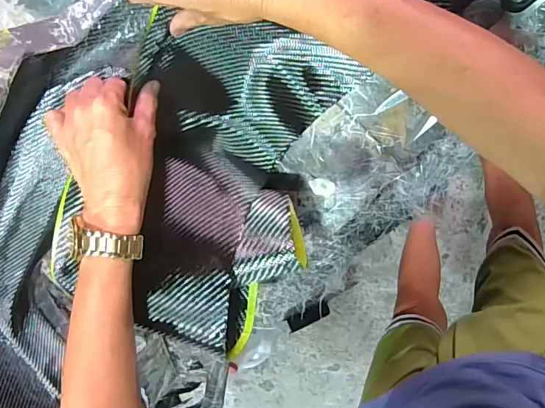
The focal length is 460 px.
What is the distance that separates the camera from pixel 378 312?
1.447 metres

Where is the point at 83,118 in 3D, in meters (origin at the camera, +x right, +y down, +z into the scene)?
(-0.152, -0.068, 0.340)

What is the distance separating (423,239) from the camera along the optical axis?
0.994 meters

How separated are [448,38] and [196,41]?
24.7cm

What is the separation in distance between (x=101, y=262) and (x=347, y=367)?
141.9 cm

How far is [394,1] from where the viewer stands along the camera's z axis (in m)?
0.253

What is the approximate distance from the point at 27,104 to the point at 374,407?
606 millimetres

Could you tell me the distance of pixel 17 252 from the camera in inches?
18.76

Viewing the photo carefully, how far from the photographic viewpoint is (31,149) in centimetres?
41.1

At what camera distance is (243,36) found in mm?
397

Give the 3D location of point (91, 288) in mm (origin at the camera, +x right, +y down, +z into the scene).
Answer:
(-141, 68, 334)

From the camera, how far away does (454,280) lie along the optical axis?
1304 mm

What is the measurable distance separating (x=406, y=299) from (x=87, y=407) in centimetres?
68.6

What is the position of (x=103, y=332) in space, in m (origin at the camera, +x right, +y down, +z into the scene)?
(-0.130, 0.102, 0.326)

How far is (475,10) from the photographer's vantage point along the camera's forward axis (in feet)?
1.114

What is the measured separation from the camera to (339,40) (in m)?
0.272
